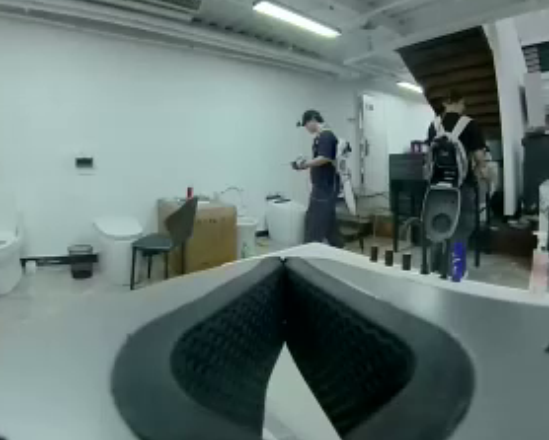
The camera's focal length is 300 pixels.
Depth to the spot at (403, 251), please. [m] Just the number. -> 3.33
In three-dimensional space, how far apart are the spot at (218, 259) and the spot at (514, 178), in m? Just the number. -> 3.30
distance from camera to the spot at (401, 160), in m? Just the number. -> 3.69
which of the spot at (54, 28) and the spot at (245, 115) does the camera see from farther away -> spot at (245, 115)
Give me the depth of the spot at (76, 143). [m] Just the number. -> 2.58
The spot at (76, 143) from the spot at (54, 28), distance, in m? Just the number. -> 1.20
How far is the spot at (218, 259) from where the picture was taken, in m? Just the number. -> 2.95
